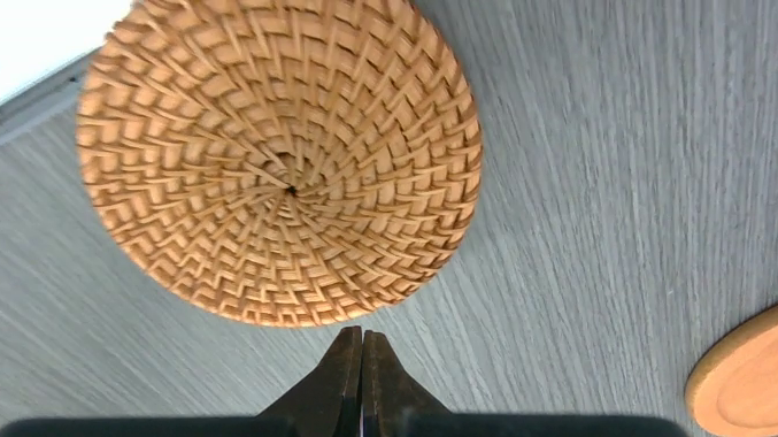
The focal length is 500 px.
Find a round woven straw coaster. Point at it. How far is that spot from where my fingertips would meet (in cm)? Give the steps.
Where the fingertips would meet: at (358, 338), depth ≈ 14.9 cm
Round woven straw coaster: at (278, 131), depth ≈ 12.7 cm
Forward = object depth - fingertip depth = 12.7 - 14.9 = -2.2 cm
Right of the fingertips ≈ -2.0 cm
Down from the fingertips ≈ -5.5 cm
Straight-line distance = √(forward² + right² + down²) = √((-2.2)² + (-2.0)² + (-5.5)²) = 6.3 cm
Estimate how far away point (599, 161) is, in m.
0.145
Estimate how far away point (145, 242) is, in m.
0.143
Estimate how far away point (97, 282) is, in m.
0.158
